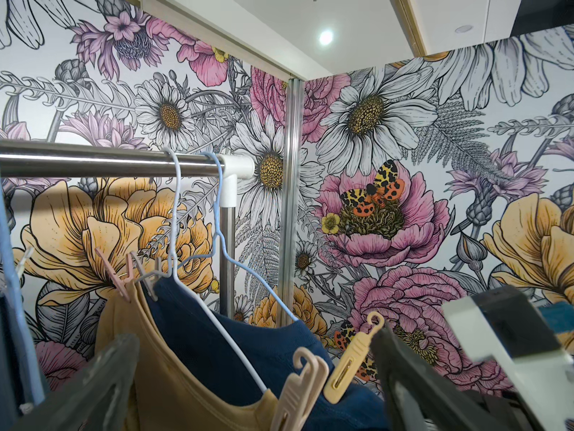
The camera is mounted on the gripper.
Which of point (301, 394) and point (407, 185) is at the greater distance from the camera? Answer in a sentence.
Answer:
The farther one is point (407, 185).
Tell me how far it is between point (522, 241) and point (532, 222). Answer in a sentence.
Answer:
That's roughly 3.6 centimeters.
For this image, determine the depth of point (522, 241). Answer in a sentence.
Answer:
The depth is 51.9 centimeters.
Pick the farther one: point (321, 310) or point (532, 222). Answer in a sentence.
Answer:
The more distant is point (321, 310).
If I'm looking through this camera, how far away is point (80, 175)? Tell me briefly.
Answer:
15.7 centimeters or so.
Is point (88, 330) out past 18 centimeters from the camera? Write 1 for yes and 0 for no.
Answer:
1
